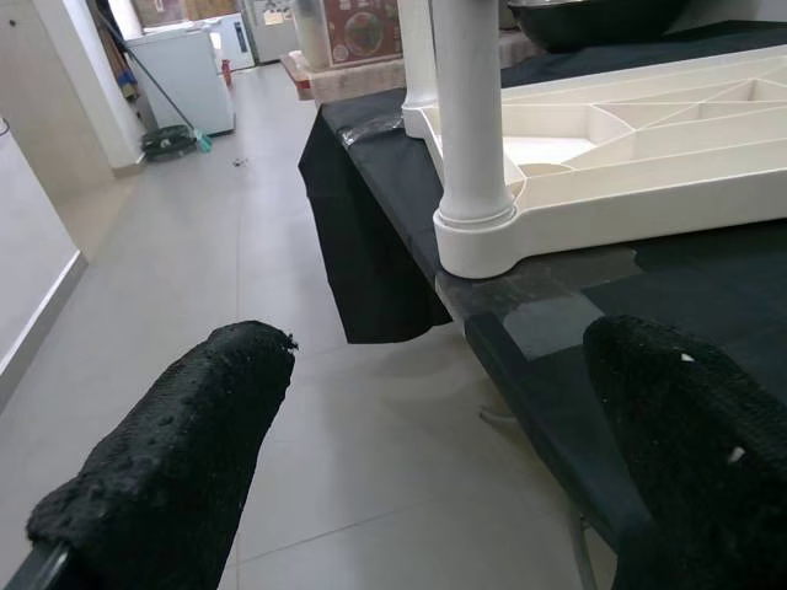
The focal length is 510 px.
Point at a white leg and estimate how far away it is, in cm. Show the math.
Pixel: (476, 199)
Edges: (440, 114), (500, 113)
Span in the image = √((500 - 440)² + (114 - 113)²) = 60 px
Actual span ≈ 3.0 cm
Distance from the camera = focal length · actual span / span in the image = 510 · 3.0 / 60 = 25.5 cm
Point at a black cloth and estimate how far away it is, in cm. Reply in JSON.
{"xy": [149, 515], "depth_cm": 5.9}
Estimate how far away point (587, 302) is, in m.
0.27
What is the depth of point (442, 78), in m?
0.24
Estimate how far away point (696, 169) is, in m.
0.30
